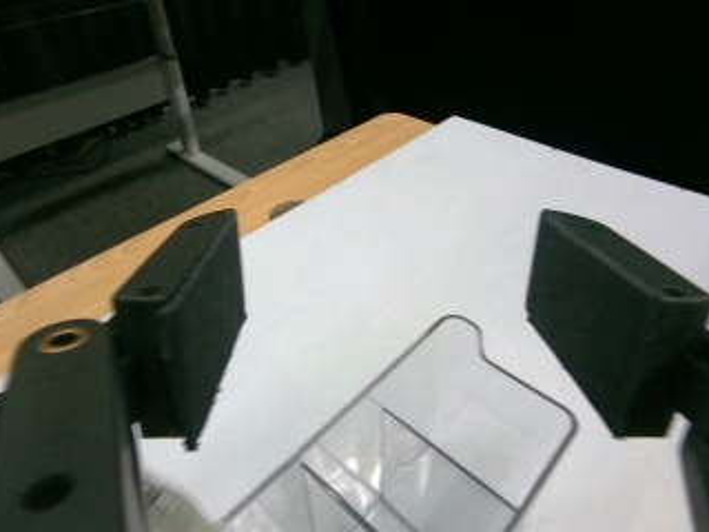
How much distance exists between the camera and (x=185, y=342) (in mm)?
76

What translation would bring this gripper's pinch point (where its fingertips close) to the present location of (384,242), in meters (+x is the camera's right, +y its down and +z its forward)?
(0.020, -0.015, 0.293)

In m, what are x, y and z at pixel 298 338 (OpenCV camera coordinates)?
(-0.038, 0.048, 0.324)

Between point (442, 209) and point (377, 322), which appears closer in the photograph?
point (377, 322)

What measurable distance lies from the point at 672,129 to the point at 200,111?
2.034m

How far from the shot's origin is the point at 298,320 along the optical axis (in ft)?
1.106

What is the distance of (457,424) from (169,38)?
5.614 ft

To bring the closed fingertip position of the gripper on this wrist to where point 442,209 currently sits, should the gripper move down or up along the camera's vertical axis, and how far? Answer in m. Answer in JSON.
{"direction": "up", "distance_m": 0.046}

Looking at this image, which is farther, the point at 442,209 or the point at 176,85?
the point at 176,85

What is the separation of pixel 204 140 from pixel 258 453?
77.41 inches

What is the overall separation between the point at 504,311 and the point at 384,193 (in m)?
0.171

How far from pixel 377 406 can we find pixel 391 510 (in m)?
0.084

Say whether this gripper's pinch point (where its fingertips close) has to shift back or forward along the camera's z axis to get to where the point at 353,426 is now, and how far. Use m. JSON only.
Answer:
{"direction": "forward", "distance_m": 0.065}

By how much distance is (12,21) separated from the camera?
1.574 meters

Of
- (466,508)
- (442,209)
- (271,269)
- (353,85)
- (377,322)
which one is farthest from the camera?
(353,85)

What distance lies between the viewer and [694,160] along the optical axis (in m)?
0.694

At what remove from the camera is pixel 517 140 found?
525mm

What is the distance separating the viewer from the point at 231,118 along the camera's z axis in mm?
2193

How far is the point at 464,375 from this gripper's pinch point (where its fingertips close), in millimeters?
119

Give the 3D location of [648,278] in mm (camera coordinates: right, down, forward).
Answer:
(48, 2, 78)

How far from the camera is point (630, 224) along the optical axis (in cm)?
40.7

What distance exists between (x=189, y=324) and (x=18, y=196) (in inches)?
82.35

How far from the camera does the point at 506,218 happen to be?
1.380 feet

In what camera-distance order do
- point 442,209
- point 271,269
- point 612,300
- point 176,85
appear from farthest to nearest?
point 176,85 > point 442,209 > point 271,269 > point 612,300

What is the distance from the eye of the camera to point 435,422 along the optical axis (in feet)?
0.807

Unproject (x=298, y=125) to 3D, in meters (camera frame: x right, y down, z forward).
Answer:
(-0.249, -0.619, 2.115)

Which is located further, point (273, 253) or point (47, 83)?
point (47, 83)
